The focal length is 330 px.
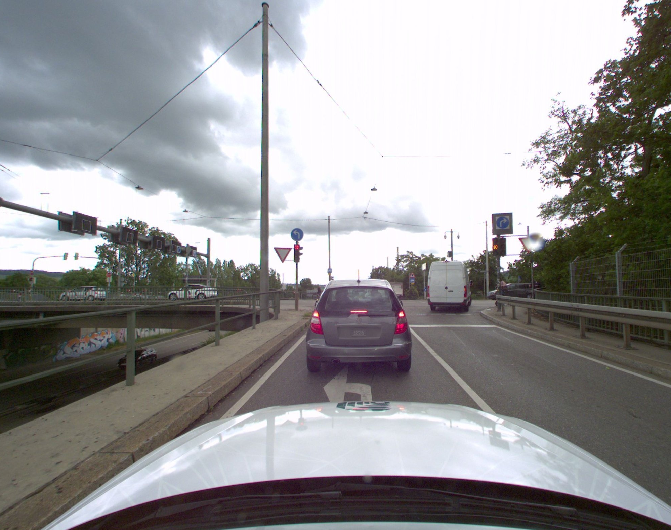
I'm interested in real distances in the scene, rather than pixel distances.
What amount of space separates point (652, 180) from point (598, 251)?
3.93 m

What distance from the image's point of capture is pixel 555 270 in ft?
45.6

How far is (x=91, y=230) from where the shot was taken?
948 inches

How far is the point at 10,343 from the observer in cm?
3371

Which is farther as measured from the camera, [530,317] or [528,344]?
[530,317]

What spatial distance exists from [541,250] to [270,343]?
15.4m

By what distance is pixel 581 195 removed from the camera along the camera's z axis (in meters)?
16.3

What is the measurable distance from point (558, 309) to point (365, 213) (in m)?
26.0

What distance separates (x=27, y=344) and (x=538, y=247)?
46.8 meters

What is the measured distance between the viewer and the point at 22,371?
113 feet

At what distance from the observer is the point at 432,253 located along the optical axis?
59811 mm

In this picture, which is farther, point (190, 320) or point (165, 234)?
point (165, 234)

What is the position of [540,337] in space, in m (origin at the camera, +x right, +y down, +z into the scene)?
(5.45, 1.89, 8.18)

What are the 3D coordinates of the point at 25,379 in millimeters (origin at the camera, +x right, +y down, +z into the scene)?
(-27482, 10170, 30916)

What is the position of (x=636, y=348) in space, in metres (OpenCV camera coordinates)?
(5.92, 1.62, 5.91)

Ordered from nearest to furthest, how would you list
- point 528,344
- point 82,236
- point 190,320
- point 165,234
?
point 528,344 < point 190,320 < point 82,236 < point 165,234

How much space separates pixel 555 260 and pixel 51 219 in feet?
96.5

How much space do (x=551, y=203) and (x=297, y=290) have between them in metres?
27.7

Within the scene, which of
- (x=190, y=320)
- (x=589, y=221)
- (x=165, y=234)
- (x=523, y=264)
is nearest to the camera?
(x=589, y=221)

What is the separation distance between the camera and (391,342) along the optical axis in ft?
16.6

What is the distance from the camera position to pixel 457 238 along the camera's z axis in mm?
28678

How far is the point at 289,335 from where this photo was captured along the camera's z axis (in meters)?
8.25

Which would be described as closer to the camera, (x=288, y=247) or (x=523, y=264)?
(x=288, y=247)
